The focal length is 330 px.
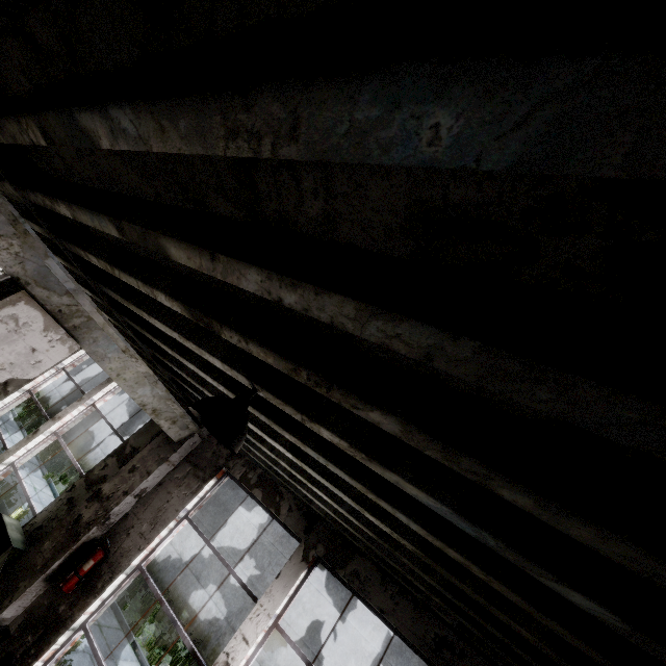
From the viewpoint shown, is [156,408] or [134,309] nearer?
[134,309]

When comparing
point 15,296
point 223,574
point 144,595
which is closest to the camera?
point 15,296

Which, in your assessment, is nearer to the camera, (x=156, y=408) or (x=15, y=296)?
(x=15, y=296)

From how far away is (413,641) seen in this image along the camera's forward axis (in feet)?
11.3

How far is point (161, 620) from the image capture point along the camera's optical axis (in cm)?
1117

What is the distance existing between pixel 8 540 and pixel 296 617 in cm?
1029

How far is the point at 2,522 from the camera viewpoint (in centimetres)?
493

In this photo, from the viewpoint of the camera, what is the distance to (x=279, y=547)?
43.8 feet

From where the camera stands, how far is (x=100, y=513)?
483 cm

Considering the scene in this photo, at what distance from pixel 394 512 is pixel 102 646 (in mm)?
10465

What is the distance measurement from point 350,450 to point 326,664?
1333 cm

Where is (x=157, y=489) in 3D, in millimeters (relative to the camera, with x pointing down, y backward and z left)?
(2445, -5199, 2738)

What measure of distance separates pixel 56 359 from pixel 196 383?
1513 millimetres

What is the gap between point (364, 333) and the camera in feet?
3.39

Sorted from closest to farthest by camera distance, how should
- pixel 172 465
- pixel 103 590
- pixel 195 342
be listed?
1. pixel 195 342
2. pixel 103 590
3. pixel 172 465

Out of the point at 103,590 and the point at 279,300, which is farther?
the point at 103,590

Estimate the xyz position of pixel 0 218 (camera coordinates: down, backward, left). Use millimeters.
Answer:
(-1041, -3014, 3009)

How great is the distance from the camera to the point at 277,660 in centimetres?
1095

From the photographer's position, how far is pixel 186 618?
40.0 ft

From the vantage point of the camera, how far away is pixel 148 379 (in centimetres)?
460

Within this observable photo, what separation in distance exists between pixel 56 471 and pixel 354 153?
17884 mm

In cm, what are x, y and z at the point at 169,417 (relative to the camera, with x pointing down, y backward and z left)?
(131, -514, 253)

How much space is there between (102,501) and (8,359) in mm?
2755
